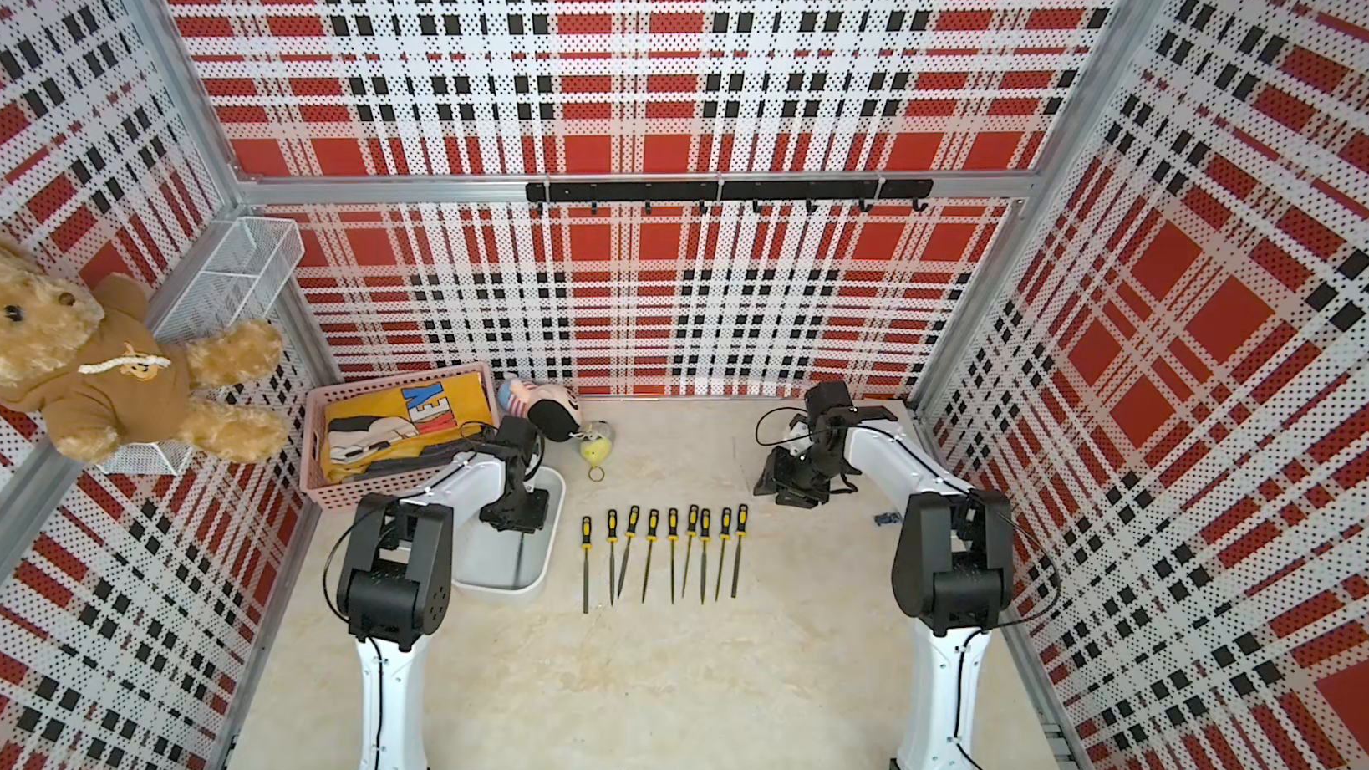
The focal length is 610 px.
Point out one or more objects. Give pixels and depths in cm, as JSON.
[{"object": "yellow round keychain toy", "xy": [596, 452], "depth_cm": 110.7}]
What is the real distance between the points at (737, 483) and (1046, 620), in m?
0.51
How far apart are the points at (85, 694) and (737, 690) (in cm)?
78.1
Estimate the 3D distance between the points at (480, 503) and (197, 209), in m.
0.60
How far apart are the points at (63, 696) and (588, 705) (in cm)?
59.2
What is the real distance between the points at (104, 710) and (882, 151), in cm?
123.1
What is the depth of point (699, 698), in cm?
87.3
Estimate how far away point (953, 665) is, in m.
0.61
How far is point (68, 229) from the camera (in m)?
0.65
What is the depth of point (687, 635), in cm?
92.8
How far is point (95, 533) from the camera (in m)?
0.68
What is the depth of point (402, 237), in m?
1.00
